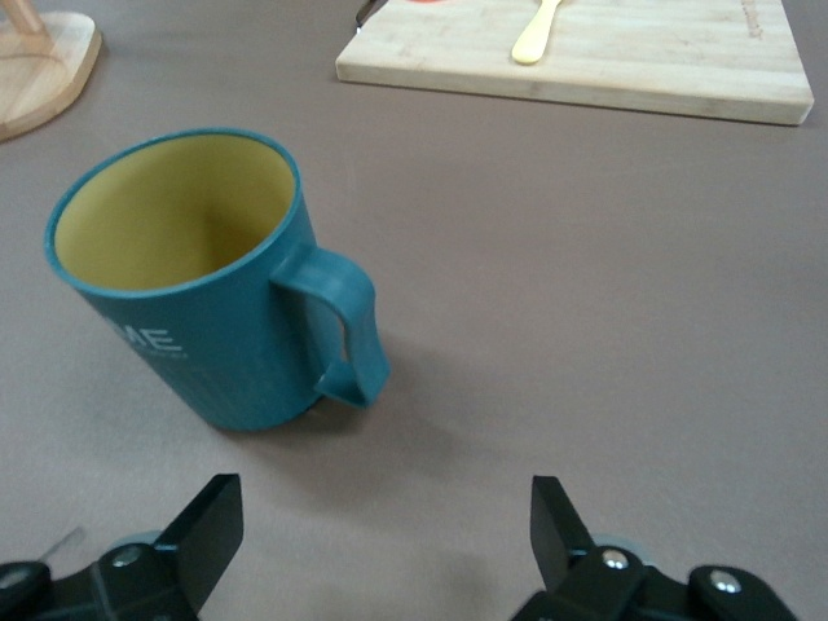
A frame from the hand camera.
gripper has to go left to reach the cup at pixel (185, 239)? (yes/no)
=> Yes.
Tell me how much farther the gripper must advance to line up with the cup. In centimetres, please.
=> 5.7
